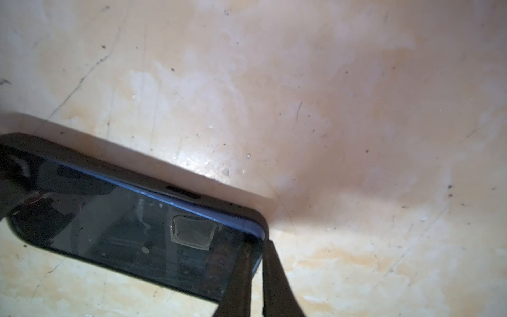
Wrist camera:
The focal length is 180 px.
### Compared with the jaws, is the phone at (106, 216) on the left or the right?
left

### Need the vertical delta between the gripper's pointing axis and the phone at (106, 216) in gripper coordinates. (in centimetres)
1.3cm up

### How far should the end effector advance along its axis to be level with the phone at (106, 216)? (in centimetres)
1.5cm

